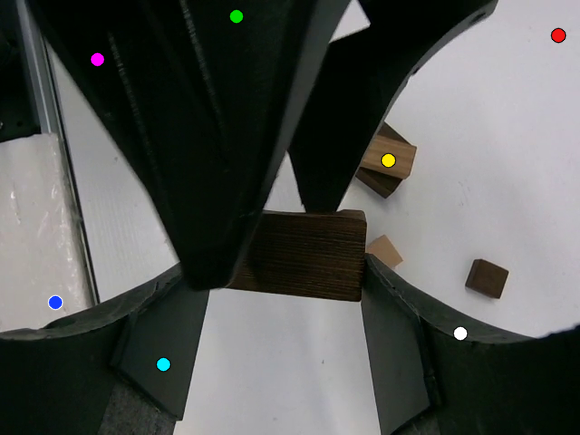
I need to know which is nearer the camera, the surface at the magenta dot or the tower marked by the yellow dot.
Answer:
surface at the magenta dot
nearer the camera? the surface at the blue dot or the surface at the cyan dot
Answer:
surface at the cyan dot
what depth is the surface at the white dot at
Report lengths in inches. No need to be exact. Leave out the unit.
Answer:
3
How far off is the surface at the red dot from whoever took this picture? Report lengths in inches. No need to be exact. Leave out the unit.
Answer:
16
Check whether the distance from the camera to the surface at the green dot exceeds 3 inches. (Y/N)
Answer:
N.
